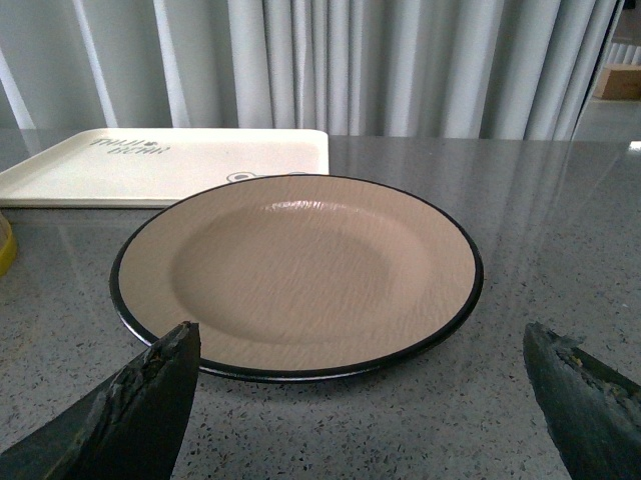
> side-to-side offset of the plate seen at column 310, row 277 from fingertips
Give it in meters.
left 0.015
> The plate seen at column 310, row 277: how far in front of the fingers, along the direction the hand points in meters? Digits only.
0.154
